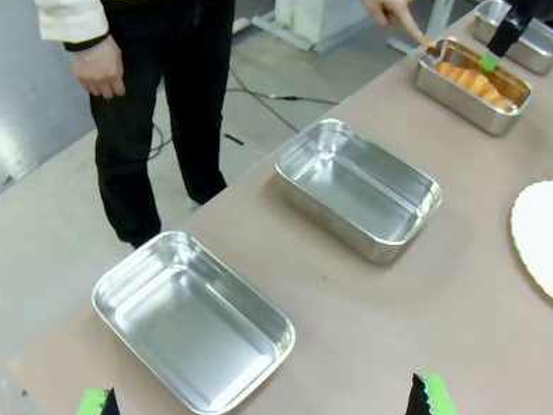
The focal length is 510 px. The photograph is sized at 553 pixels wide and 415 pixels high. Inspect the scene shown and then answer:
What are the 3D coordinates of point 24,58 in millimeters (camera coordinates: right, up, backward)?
(-1231, 775, -2264)

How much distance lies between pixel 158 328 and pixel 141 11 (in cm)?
62.2

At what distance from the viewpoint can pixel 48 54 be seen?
228.3 cm

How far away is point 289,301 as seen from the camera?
0.544 metres

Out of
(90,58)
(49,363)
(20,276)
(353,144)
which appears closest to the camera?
(49,363)

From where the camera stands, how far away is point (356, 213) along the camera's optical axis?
0.625 m

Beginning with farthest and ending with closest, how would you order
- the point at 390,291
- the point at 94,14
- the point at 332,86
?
the point at 332,86, the point at 94,14, the point at 390,291

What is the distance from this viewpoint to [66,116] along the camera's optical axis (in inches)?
78.87

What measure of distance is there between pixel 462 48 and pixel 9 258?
59.42 inches

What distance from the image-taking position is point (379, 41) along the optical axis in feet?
8.176

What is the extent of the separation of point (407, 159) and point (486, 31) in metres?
0.415

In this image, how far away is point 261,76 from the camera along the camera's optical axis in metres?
2.212

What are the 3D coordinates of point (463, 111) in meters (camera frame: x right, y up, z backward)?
(0.294, 0.154, -0.760)

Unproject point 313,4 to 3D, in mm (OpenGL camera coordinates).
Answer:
(180, 930, -2222)

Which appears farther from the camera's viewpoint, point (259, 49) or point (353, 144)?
point (259, 49)

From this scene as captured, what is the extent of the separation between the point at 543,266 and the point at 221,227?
413mm

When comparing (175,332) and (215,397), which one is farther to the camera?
(175,332)

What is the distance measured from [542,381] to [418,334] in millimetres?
164

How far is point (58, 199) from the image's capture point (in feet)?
5.696

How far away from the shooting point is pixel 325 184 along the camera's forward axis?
647 mm

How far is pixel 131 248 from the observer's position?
1.628 m

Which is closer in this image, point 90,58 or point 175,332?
point 175,332

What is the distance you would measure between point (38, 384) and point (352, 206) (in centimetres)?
41.8
